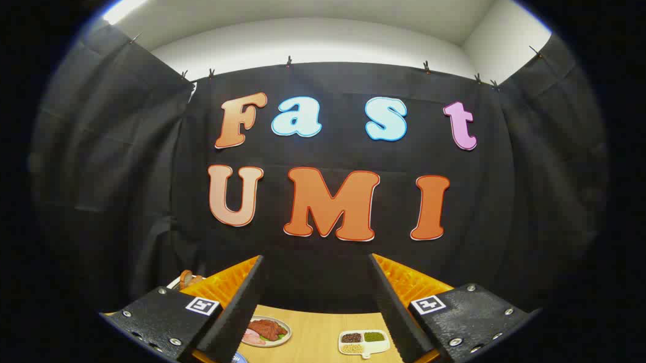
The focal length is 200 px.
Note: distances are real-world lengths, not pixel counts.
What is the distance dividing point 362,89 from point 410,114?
0.798 feet

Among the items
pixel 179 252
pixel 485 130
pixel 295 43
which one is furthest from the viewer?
pixel 295 43

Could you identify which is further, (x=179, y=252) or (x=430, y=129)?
(x=179, y=252)

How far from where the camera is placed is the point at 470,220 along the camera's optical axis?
0.654 m

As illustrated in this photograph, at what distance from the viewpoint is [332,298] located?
719mm

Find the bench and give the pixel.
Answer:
[313, 356]

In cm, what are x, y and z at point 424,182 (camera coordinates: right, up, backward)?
(39.5, -0.5, -70.6)

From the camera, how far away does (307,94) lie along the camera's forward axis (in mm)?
820

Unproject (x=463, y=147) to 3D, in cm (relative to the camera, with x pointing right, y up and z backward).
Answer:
(59.5, 15.6, -68.4)

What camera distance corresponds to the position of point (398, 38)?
88.7 centimetres

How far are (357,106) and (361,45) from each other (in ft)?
1.852

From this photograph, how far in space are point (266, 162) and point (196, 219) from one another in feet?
1.690

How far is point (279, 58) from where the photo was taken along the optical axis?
91.4 cm

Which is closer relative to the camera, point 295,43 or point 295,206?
point 295,206

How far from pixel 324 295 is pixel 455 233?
0.622 metres

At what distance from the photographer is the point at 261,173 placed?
0.814m

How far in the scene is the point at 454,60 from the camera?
84.0 centimetres

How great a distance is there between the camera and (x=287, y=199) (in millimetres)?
786
